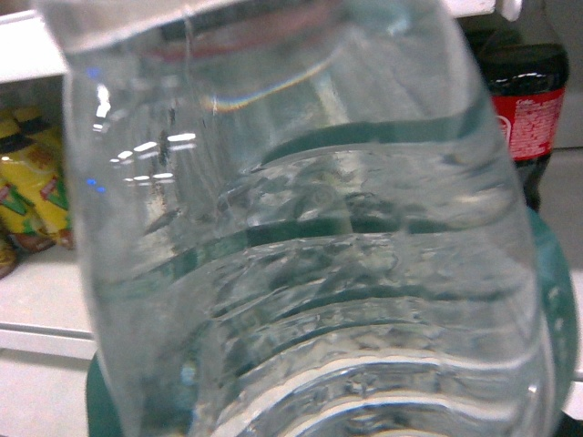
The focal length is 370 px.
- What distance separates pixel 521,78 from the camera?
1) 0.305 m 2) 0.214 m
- 1
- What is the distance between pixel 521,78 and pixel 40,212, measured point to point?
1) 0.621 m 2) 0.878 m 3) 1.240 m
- 1
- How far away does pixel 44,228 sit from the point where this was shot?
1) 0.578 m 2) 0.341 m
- 1
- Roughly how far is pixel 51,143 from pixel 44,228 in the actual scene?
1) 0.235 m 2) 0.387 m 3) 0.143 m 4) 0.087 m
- 3
